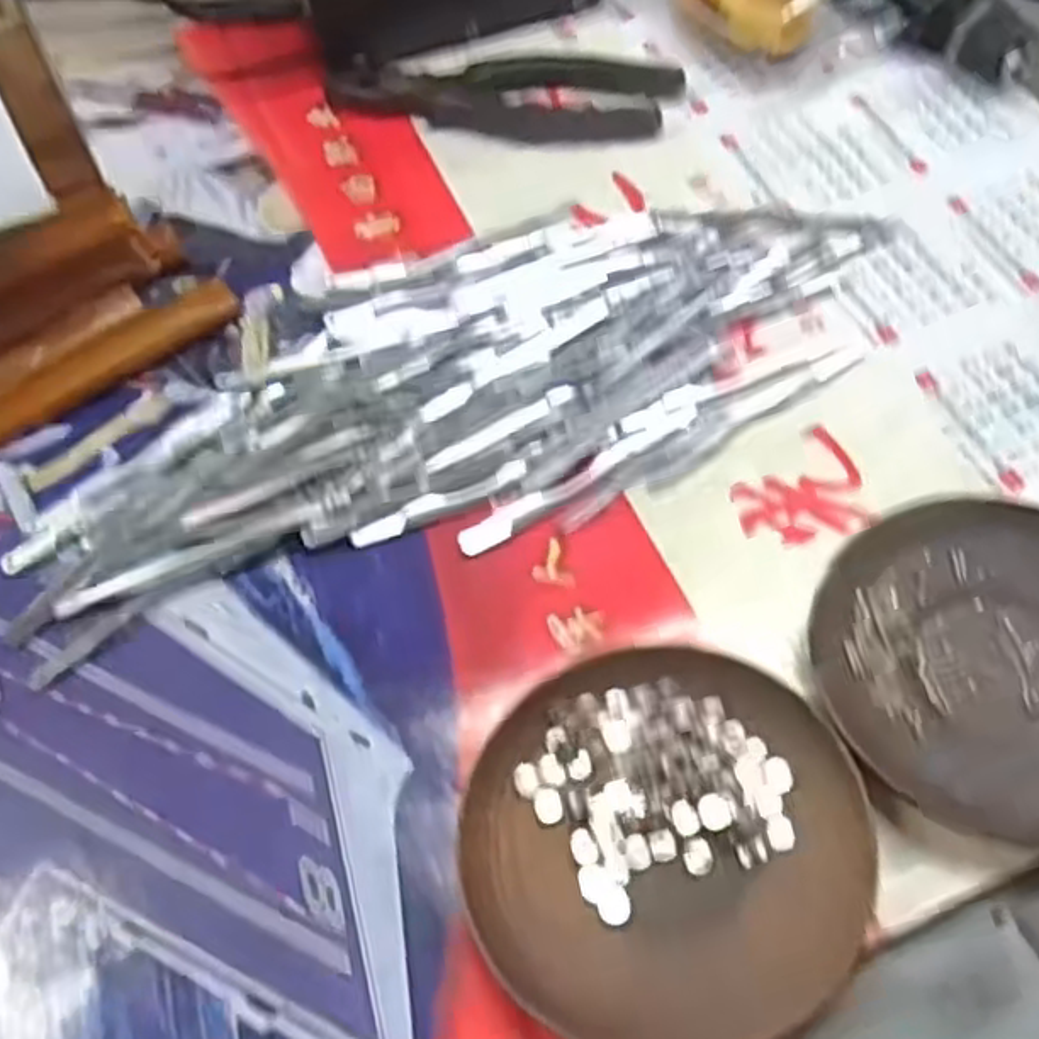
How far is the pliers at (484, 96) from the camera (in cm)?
50.3
